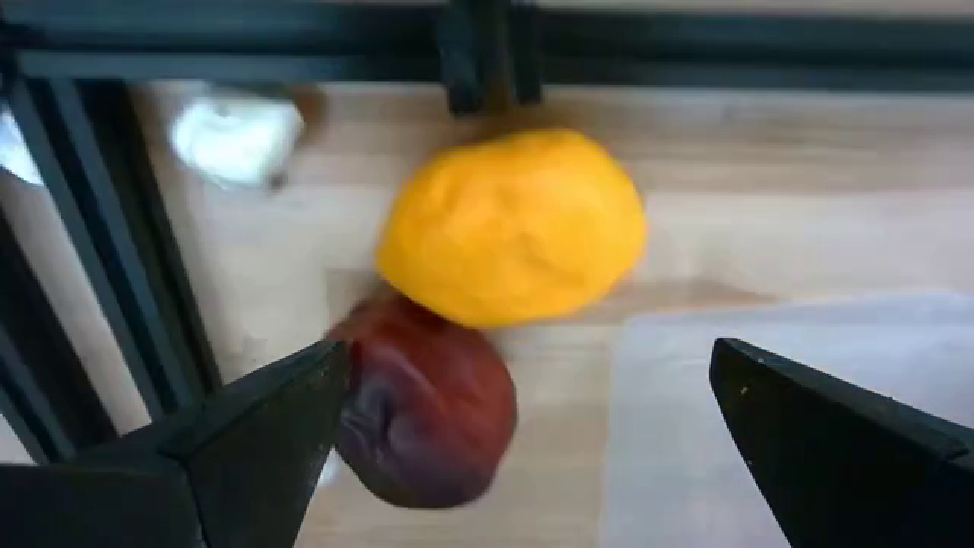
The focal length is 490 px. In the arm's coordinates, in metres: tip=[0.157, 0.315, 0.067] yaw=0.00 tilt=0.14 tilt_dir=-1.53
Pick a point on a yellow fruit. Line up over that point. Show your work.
Yellow fruit: pixel (515, 235)
Spot straight below the gripper: (528, 309)
Gap right in the image: about -0.004 m
Gap up in the image: about 0.021 m
Image right, in the arm's axes = (cos(yaw), sin(yaw)) = (cos(0.00), sin(0.00)) = (1.000, 0.000)
Image up, in the arm's axes = (-sin(yaw), cos(yaw)) = (0.000, 1.000)
Move = gap right * image right + gap up * image up = -0.004 * (1.000, 0.000) + 0.021 * (0.000, 1.000) = (-0.004, 0.021) m
Goal = tip + move = (0.157, 0.315) + (-0.004, 0.021) = (0.153, 0.336) m
Length of the move = sqrt((-0.004)^2 + 0.021^2) = 0.021 m
Lined up to begin with (within 0.02 m)? 0.021 >= 0.02, so no
